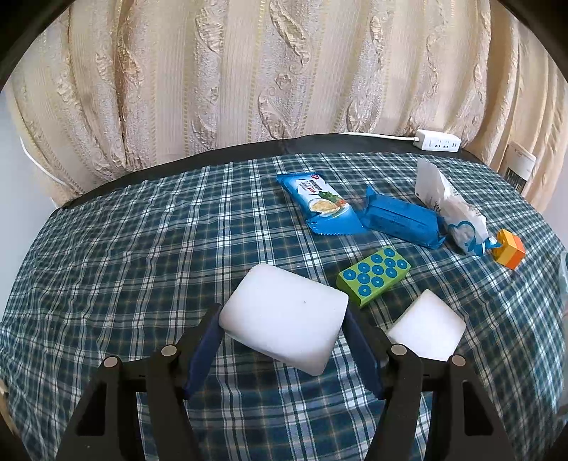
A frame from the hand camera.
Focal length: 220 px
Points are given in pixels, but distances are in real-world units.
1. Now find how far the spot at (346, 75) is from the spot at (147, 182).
Estimated: 399 millimeters.
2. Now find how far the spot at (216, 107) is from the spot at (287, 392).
Estimated: 393 millimeters.
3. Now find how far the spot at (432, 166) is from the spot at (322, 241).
Estimated: 164 millimeters.
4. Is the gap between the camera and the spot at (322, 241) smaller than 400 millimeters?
yes
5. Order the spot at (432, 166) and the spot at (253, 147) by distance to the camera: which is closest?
The nearer one is the spot at (432, 166).
